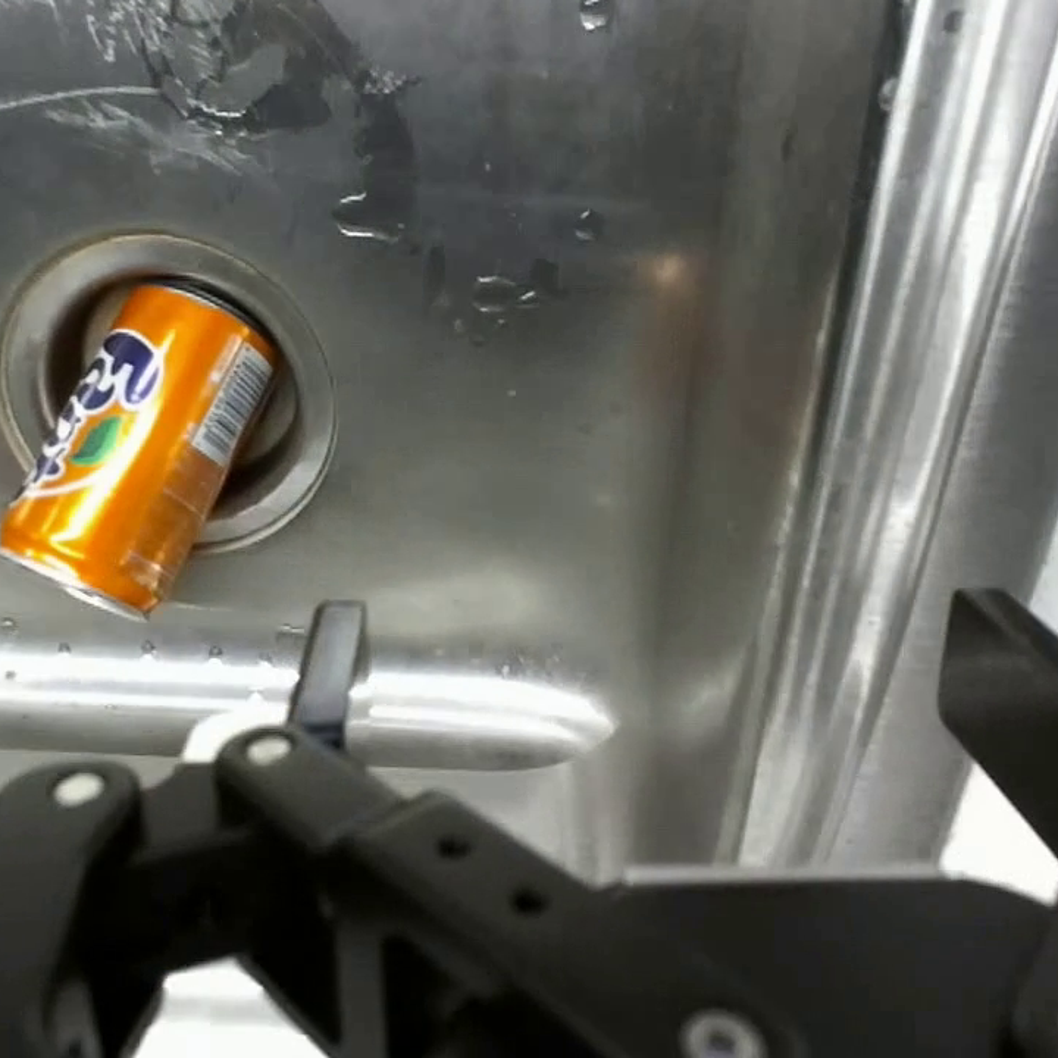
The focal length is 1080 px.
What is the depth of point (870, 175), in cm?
20.7
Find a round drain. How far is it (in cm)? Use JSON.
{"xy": [69, 299], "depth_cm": 33.5}
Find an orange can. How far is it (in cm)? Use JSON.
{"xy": [109, 509], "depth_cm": 32.2}
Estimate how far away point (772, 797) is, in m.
0.266
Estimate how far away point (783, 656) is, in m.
0.252
